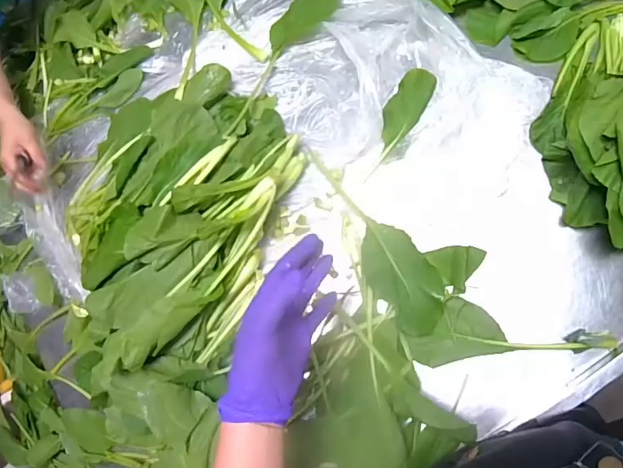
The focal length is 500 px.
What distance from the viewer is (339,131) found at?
630mm

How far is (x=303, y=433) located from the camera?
0.572 meters

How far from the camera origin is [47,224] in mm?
694

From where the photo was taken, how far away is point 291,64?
662 millimetres

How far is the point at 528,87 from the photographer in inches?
23.00

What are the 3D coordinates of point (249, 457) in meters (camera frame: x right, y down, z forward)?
(-0.053, 0.176, 0.372)

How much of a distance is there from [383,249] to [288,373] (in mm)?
213

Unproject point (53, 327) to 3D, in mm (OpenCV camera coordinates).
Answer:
(-386, 129, 667)

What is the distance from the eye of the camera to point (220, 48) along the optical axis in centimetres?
68.0

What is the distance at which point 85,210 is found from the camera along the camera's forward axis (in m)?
0.623

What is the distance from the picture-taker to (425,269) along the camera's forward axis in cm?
55.0

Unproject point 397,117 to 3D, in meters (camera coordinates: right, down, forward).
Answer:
(0.103, -0.143, 0.597)

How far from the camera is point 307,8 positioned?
65.6 cm
